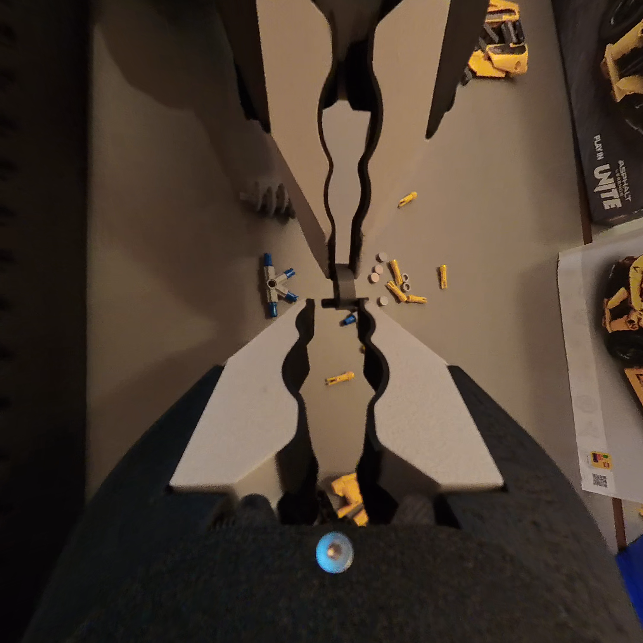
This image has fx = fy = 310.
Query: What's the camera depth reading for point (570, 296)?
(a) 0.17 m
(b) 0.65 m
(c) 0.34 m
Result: c
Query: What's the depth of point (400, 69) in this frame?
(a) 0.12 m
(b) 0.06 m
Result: a
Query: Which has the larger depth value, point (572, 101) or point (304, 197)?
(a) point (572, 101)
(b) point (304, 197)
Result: a
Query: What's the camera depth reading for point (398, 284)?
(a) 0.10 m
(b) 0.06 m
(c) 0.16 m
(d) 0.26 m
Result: d
